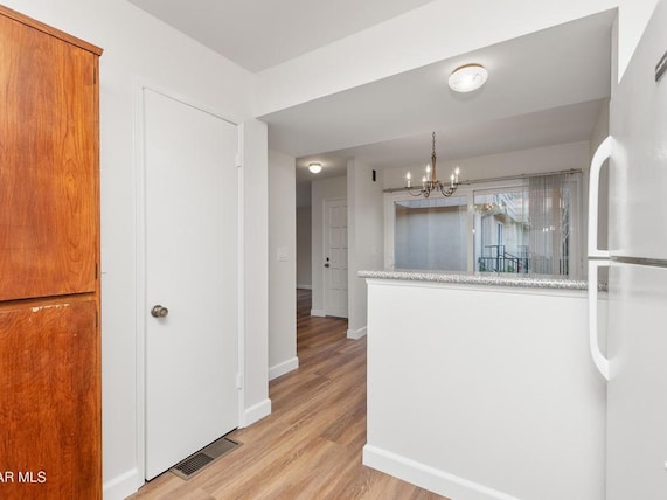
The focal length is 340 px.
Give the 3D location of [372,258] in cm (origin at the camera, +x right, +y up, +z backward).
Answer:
(60, -14, -520)

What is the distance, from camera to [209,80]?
2195mm

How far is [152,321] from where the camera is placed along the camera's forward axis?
187 centimetres

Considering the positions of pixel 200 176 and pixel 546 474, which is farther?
pixel 200 176

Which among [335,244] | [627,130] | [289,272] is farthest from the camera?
[335,244]

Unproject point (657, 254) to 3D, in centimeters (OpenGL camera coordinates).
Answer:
(65, -1, -67)

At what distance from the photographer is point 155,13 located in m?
1.85

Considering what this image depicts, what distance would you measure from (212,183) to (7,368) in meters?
1.38

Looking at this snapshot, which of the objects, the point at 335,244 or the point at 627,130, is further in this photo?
the point at 335,244

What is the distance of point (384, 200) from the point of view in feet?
18.2

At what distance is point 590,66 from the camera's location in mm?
1738

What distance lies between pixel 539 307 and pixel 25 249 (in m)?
2.00

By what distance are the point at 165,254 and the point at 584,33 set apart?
234cm

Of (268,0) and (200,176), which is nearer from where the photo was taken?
(268,0)

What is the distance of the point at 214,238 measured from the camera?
220cm

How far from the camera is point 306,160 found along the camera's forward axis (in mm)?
4843

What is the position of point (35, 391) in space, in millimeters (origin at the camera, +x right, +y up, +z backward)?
(-999, -476, -1133)

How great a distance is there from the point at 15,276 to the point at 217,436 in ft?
5.39

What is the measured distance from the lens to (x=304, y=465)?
200 centimetres

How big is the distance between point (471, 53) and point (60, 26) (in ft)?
6.26

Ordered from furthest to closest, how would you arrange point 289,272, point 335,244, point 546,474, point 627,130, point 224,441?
point 335,244 → point 289,272 → point 224,441 → point 546,474 → point 627,130

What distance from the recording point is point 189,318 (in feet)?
6.73

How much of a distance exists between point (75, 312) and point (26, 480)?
547mm
